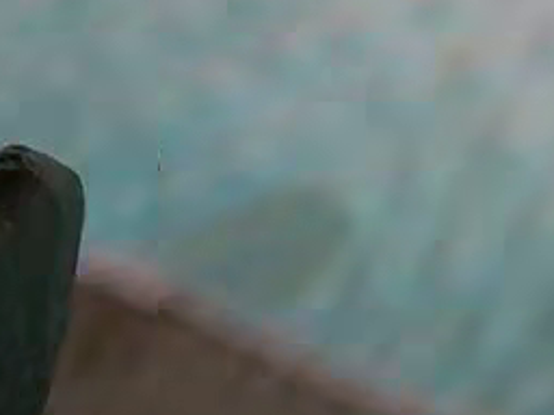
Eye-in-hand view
Would you say the point at [74, 199] or the point at [163, 364] is farther from the camera? -> point at [163, 364]
the depth at the point at [9, 217] in metres? -> 0.082
How far away does the point at [29, 390] sit from the point where this was shot in metres? -> 0.089
Depth estimate for the point at [14, 336], please. In metres, please. -> 0.082
Depth of the point at [11, 256] from the viewer in metres? -> 0.081
Could you tell me how far apart the point at [74, 199] and the point at [163, 364] really are in metres? -> 0.153
